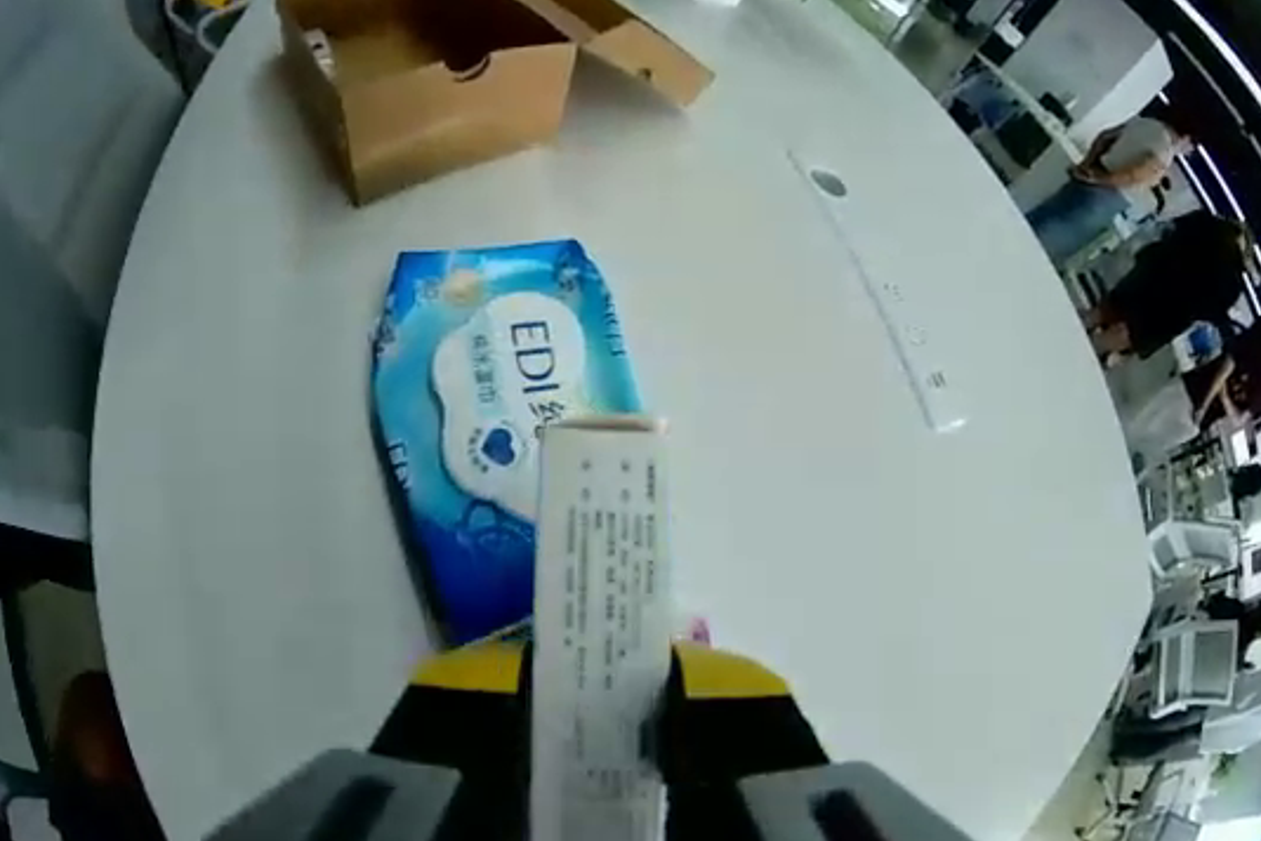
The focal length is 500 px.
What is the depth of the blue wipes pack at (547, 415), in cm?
22.5
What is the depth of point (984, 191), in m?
0.563
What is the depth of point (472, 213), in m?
0.290
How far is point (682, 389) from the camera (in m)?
0.278
